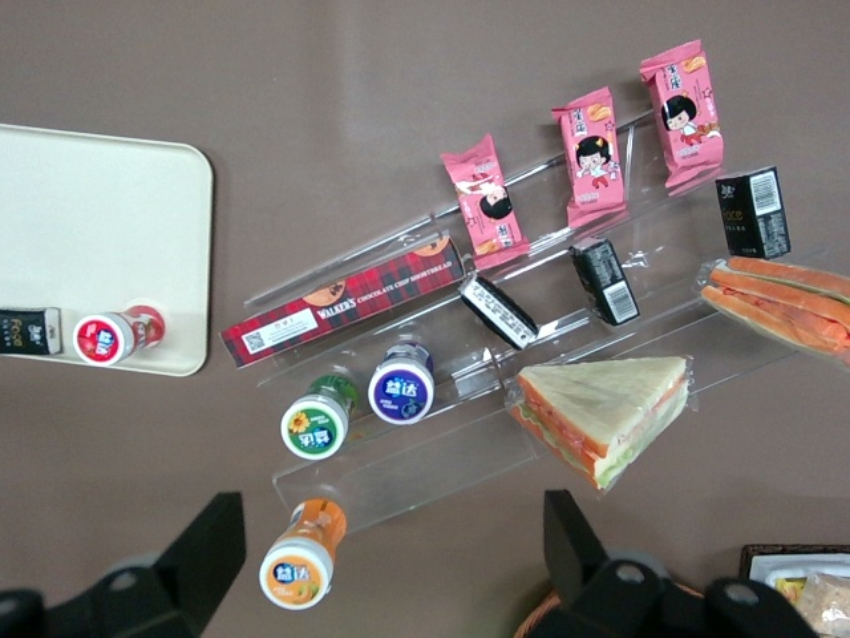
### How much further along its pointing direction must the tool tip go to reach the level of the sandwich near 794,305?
About 0.21 m

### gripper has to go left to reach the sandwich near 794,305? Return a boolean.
False

